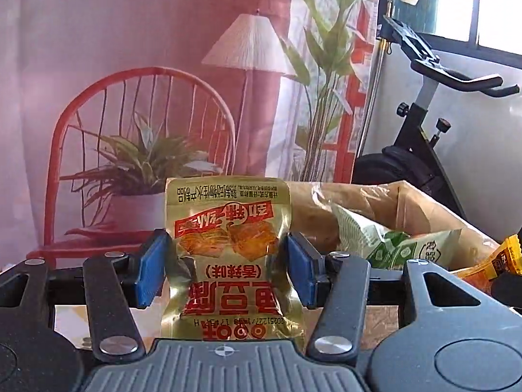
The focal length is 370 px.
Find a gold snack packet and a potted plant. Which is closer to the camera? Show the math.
Gold snack packet: at (227, 226), depth: about 14.0 cm
Potted plant: at (125, 191), depth: about 68.9 cm
Comparison: 14.0 < 68.9
Answer: gold snack packet
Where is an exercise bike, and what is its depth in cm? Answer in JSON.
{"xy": [411, 159], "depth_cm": 119.5}
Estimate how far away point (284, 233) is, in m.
0.14
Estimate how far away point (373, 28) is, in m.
1.00
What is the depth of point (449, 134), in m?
1.32
